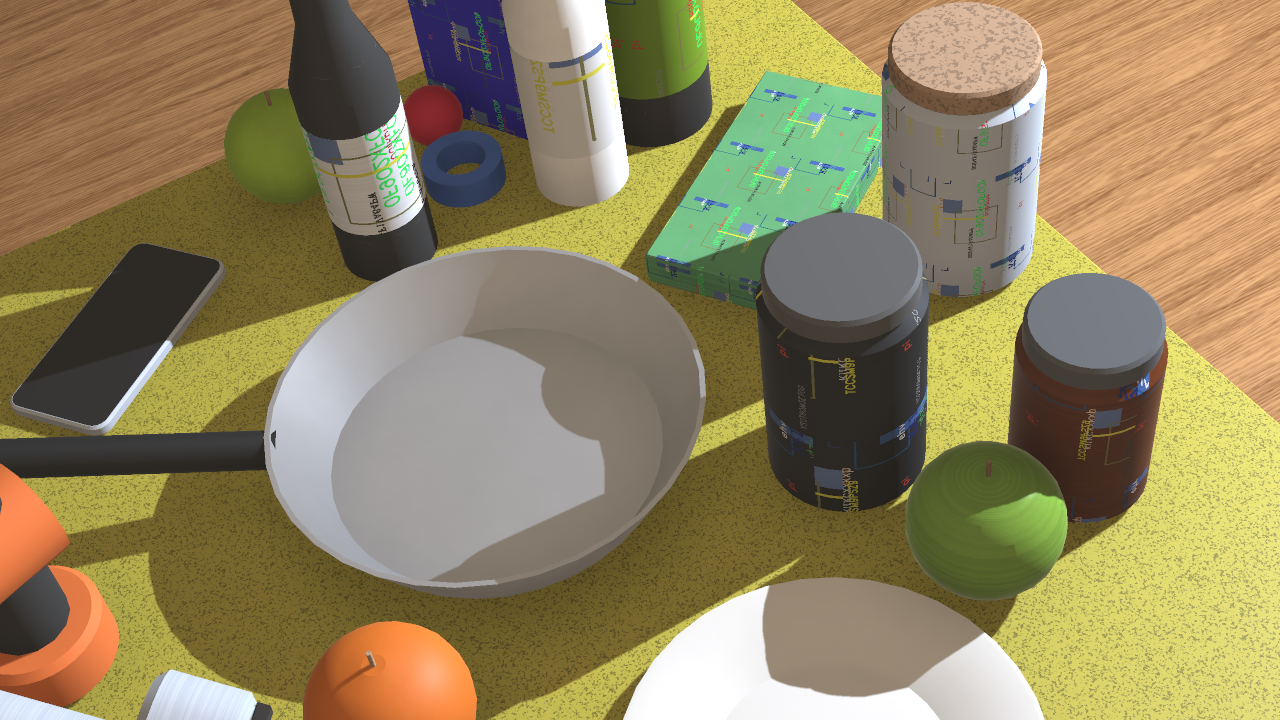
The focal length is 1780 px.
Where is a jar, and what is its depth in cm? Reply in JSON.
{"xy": [1090, 389], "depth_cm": 84.1}
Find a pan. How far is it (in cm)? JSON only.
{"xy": [457, 423], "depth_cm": 100.6}
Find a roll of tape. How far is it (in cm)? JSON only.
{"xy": [466, 183], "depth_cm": 111.9}
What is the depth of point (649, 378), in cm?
100.7
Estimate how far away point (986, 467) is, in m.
0.85
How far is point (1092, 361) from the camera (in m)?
0.84
